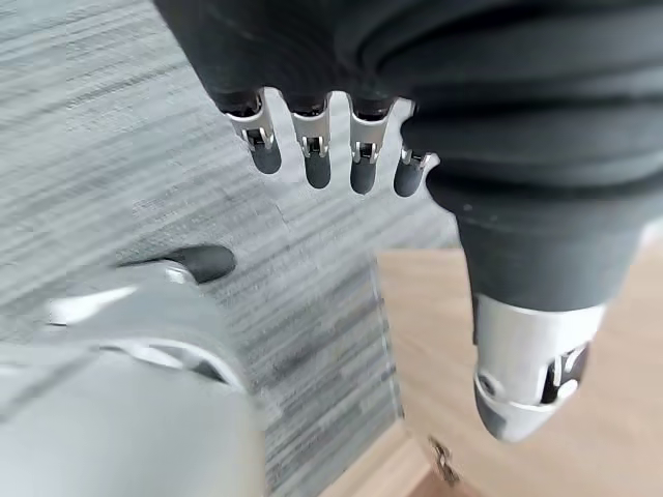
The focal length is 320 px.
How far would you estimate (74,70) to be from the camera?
19.70 inches

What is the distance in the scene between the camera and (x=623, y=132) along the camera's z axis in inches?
1.76

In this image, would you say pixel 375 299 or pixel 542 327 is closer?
pixel 542 327

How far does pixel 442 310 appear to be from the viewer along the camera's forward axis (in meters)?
0.53

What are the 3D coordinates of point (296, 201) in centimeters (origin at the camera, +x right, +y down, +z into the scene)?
(-8.5, -13.2, 65.5)

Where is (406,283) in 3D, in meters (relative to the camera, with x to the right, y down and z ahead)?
(0.123, 0.031, 0.590)

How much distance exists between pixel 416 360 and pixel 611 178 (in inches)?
24.57

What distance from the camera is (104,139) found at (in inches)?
20.38

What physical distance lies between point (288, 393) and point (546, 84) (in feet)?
2.26

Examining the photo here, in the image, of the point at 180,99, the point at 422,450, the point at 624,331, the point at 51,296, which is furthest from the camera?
the point at 422,450

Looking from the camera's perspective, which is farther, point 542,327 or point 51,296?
point 51,296

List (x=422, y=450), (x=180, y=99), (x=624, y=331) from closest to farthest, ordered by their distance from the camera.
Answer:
(x=624, y=331)
(x=180, y=99)
(x=422, y=450)

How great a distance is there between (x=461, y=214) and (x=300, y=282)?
1.999ft

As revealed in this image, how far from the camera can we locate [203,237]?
58.0 cm

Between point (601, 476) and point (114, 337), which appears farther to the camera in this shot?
point (601, 476)

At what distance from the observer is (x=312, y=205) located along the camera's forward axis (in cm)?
67.1

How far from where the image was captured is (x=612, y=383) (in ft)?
1.09

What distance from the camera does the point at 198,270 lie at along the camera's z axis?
1.816 feet

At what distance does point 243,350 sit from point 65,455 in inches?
18.60

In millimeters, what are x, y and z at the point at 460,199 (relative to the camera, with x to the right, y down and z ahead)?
(23, -13, 61)

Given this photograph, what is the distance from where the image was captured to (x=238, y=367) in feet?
0.80

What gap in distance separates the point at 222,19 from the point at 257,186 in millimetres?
580

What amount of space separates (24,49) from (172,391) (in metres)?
0.60
